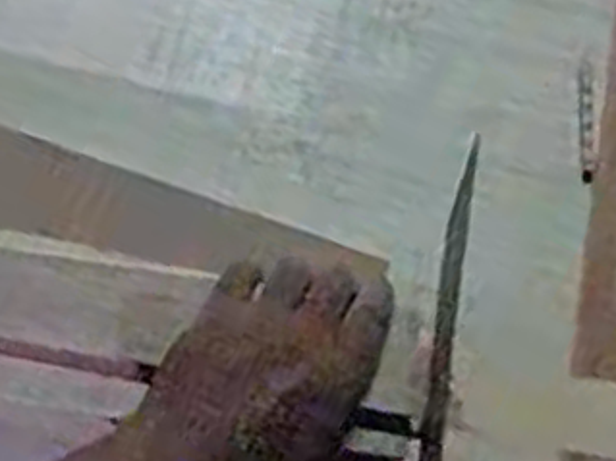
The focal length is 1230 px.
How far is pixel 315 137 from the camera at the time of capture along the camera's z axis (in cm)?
74.3

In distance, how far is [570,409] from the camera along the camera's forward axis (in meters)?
0.697

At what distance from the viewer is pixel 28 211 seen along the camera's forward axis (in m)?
0.722

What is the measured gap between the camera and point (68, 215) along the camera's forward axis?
0.725 m

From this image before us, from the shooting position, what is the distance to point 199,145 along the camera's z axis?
73.9 cm

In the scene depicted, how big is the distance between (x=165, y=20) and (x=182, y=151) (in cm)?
8.5

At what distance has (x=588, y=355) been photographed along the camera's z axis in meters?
0.705

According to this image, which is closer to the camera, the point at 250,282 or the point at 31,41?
the point at 250,282

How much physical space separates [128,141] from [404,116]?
0.549 ft

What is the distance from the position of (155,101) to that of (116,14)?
0.199 ft

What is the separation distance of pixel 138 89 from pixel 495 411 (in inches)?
11.15

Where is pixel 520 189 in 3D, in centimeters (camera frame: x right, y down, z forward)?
(12.5, -2.4, 73.0)

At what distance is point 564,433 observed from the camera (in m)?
0.691

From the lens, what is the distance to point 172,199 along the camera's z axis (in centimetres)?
72.6

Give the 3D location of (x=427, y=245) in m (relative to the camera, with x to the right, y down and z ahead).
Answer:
(0.070, 0.009, 0.722)

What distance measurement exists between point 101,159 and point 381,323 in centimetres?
20.8

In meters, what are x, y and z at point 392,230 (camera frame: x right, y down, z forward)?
(0.050, 0.000, 0.728)

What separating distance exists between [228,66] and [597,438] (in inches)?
12.07

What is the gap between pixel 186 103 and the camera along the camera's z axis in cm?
74.6
